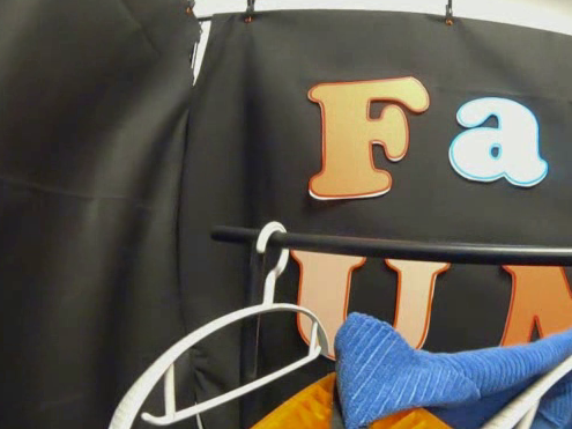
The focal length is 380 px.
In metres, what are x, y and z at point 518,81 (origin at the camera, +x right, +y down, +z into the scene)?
(0.537, -0.356, 0.691)

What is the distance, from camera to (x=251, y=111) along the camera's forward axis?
0.896 metres

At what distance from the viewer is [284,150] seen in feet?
2.743

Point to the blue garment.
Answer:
(494,379)

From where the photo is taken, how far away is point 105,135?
2.098ft

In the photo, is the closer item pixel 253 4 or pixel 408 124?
pixel 408 124

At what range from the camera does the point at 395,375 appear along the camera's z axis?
0.116m

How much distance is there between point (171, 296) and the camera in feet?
2.652

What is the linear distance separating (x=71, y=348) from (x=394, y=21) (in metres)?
1.087

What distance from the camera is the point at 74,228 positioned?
0.554m

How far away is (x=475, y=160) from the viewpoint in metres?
0.699

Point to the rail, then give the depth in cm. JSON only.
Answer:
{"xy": [540, 253], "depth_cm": 23.1}

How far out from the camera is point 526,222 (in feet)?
2.108

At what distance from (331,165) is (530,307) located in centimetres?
55.5

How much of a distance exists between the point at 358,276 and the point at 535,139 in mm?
521

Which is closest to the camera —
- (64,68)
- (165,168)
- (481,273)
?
(64,68)

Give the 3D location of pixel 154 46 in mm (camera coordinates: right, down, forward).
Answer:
(-334, -438, 761)

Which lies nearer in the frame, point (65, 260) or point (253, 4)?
point (65, 260)

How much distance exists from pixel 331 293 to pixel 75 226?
0.517 metres
